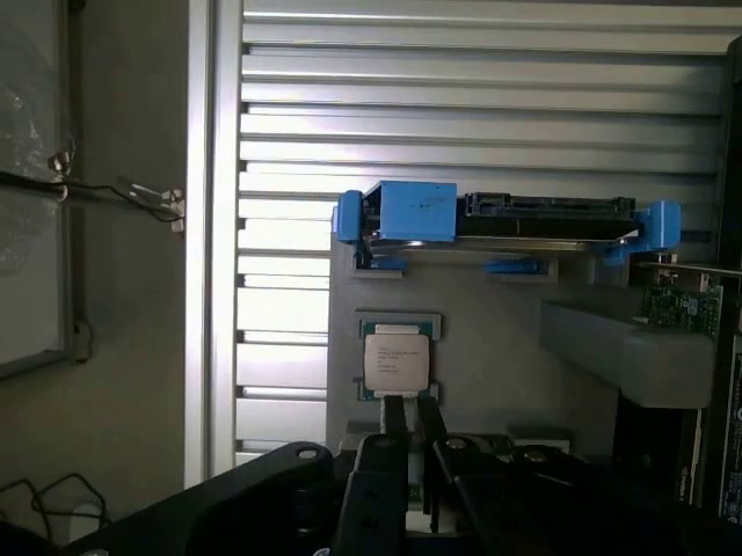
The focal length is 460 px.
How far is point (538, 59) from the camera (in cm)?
30.7
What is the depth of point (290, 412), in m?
0.323
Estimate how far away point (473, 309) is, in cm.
30.9
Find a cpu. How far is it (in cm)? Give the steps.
Pixel: (400, 360)
Edges: (364, 361), (429, 361)
Size in pixels = 429 - 364 = 65 px
Real size ≈ 4.2 cm
Depth = focal length × real size / size in pixels = 460 × 4.2 / 65 = 29.7 cm
